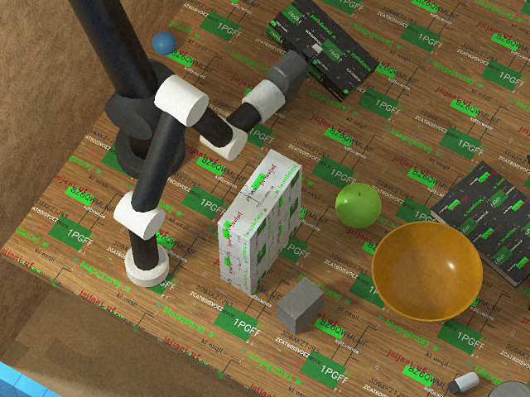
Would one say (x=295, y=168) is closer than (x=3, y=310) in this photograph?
Yes

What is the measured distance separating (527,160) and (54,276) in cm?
83.5

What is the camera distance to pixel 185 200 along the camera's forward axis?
2.601 meters

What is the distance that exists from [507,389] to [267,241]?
0.446 m

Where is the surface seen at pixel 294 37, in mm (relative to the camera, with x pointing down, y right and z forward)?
(-277, 50, 2621)

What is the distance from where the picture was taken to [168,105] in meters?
2.235

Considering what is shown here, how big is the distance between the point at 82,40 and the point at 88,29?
0.434 m

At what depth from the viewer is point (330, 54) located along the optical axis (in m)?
2.622

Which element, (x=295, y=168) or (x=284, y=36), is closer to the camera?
(x=295, y=168)

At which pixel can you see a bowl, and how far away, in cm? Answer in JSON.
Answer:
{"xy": [426, 271], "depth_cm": 253.3}

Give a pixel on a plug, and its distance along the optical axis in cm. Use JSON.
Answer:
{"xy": [464, 383], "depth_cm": 242.6}

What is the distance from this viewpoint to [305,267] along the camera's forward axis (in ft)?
8.337

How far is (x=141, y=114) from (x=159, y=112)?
37 millimetres

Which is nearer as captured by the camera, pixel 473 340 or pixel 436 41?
pixel 473 340

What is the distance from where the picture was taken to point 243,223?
2351mm

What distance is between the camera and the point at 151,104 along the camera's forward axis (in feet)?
8.022

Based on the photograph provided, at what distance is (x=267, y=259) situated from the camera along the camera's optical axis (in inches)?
98.37

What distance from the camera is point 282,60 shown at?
2545 mm

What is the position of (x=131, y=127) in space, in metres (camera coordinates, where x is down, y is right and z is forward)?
(-0.115, -0.218, 2.485)
